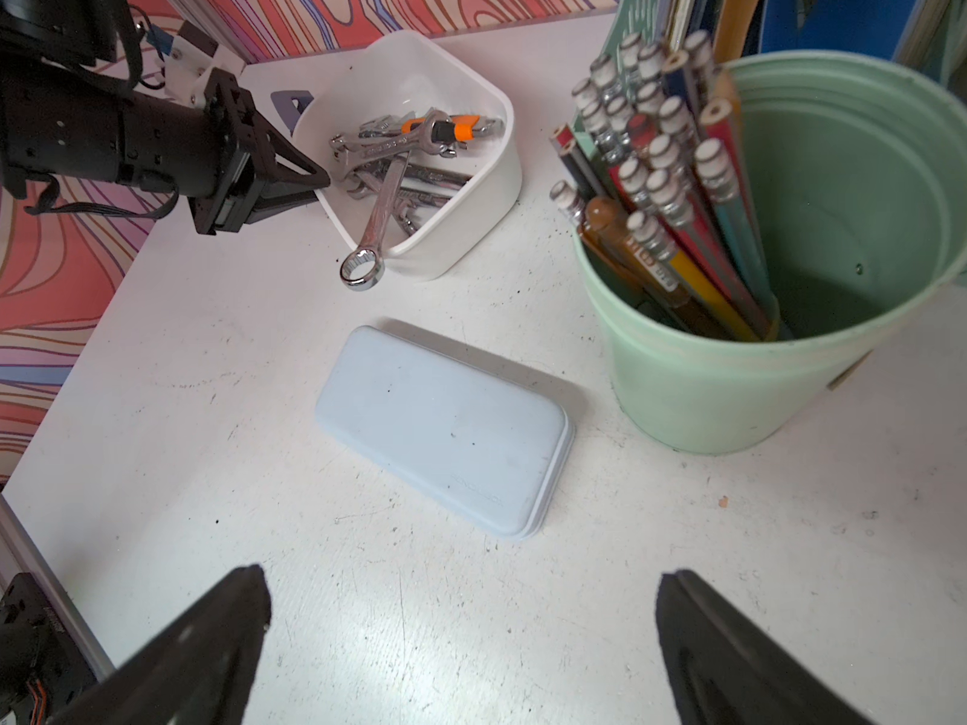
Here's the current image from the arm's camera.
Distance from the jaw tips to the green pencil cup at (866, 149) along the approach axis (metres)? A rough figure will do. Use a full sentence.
Projected onto the approach axis, the distance from the fingertips to the green pencil cup at (866, 149) comes to 0.09 m.
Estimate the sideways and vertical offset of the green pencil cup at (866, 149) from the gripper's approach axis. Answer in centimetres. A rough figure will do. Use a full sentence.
Aligning the claw with the green pencil cup at (866, 149) in the gripper's own frame takes 13 cm to the right and 9 cm up.
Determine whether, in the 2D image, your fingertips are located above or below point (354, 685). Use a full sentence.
The fingertips appear above point (354, 685) in the 2D image.
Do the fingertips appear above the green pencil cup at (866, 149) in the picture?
No.
